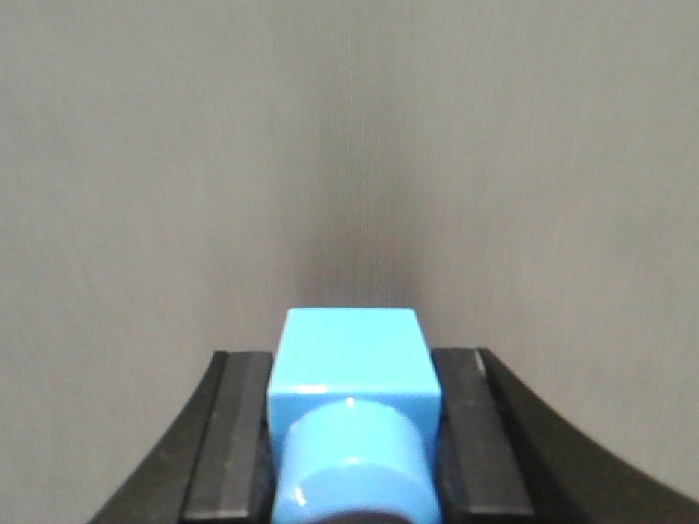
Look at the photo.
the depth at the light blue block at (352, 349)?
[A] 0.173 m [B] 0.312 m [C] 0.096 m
C
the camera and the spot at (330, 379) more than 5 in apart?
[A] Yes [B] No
B
